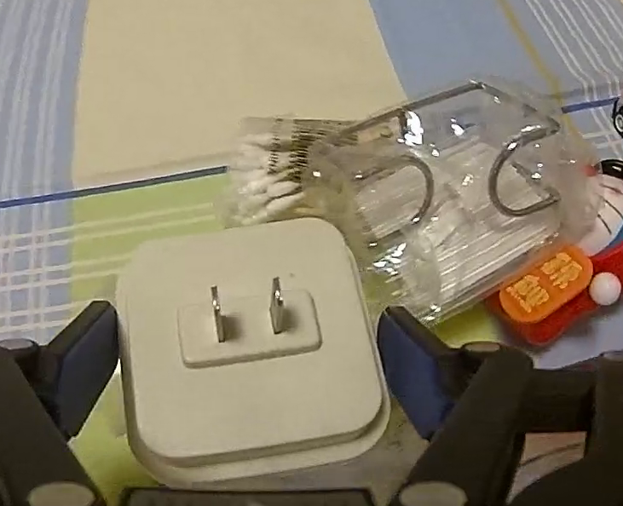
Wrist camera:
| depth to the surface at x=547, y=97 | 267mm |
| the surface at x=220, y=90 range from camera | 269mm |
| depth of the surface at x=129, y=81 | 272mm |
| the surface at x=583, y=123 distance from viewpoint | 261mm |
